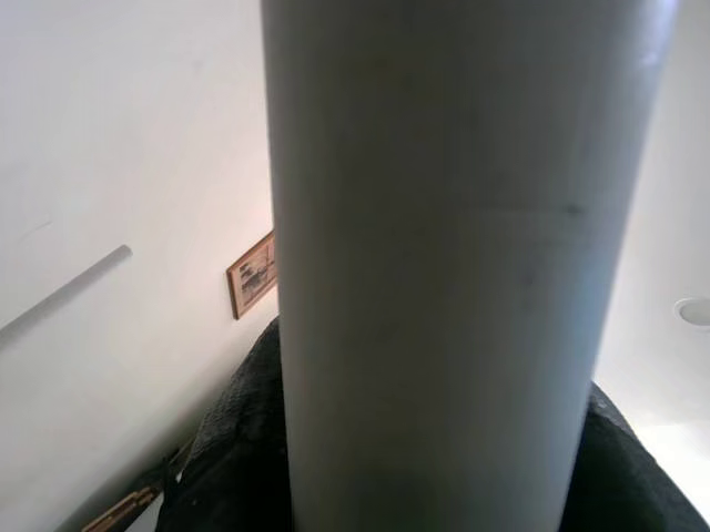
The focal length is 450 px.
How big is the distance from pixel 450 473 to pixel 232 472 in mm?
28

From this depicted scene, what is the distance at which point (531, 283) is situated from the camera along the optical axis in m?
0.06

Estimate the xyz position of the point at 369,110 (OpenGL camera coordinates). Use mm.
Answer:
(1, 17, -51)

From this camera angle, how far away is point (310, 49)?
0.169ft

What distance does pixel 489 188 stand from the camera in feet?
0.17

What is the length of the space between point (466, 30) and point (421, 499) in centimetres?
5.5

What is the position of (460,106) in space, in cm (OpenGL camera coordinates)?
(1.1, 1.7, -4.9)

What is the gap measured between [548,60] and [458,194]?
1.7 centimetres

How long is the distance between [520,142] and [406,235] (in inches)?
0.65

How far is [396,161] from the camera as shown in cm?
5.2

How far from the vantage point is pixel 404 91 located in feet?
0.16

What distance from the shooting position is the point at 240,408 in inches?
2.52

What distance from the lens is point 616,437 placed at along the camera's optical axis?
0.06 meters

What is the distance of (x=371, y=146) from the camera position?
5.2cm

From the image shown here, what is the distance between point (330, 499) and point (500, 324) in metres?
0.03

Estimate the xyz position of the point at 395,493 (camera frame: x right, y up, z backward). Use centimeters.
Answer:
(0.5, -2.9, -5.6)

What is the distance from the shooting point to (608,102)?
5.1 centimetres
